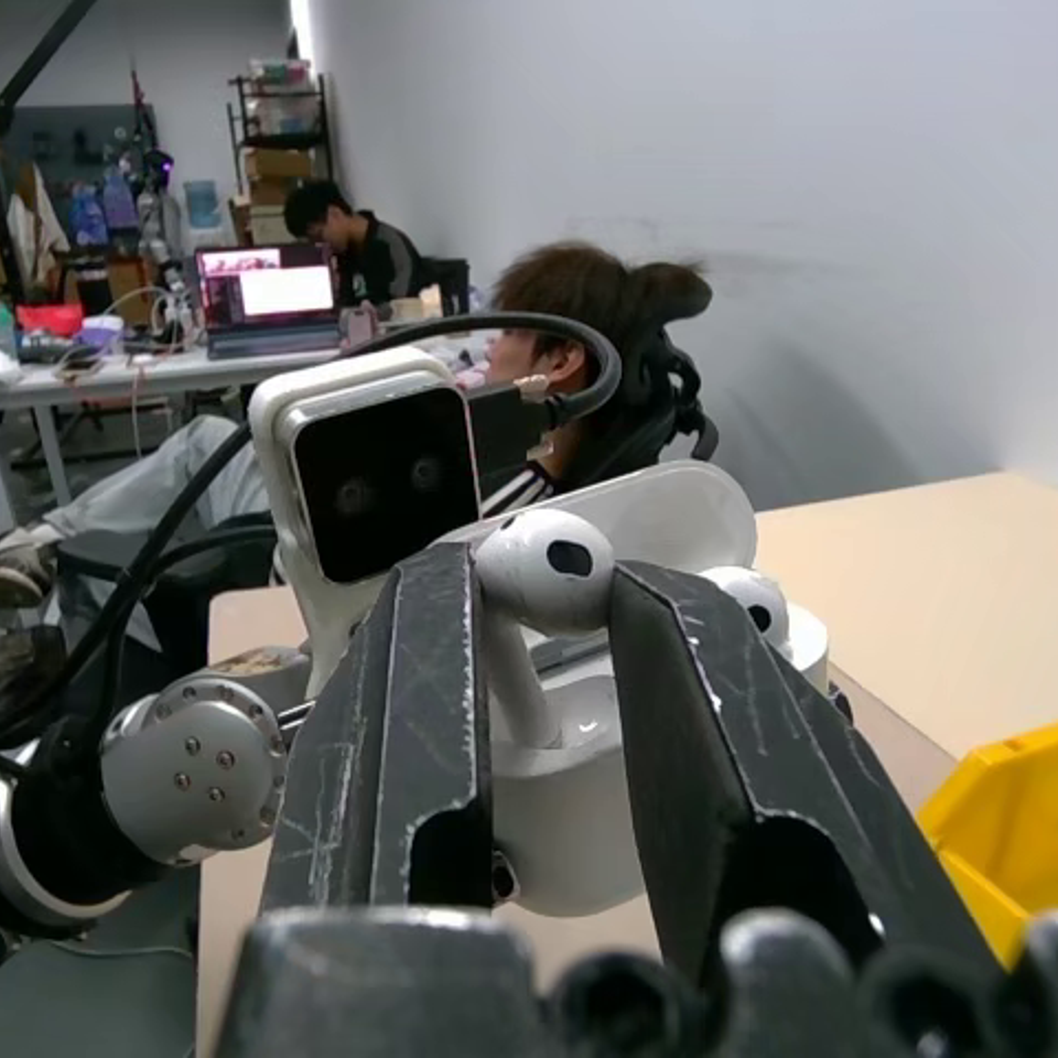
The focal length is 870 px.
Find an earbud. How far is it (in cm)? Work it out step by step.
Position in the image: (547, 563)
Endpoints: (544, 510), (544, 633)
Span in the image = 633 - 510 = 123 px
Real span ≈ 1.5 cm
Distance from the camera = focal length × real span / span in the image = 870 × 1.5 / 123 = 10.6 cm
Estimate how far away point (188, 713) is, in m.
0.258
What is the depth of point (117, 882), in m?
0.288
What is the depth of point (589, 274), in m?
1.048
